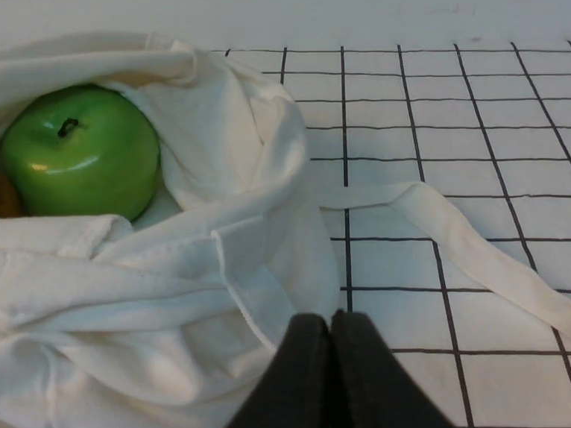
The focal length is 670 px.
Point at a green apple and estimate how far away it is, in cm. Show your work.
Location: (79, 156)
Endpoints: (0, 147), (159, 153)
Span in the image = √((159 - 0)² + (153 - 147)²) = 159 px
Physical span ≈ 7.8 cm
Distance from the camera = focal length × physical span / span in the image = 670 × 7.8 / 159 = 32.9 cm
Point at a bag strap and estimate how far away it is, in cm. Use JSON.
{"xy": [414, 199], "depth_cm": 39.5}
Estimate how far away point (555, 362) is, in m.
0.311
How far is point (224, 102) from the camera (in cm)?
38.7
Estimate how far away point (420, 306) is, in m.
0.340
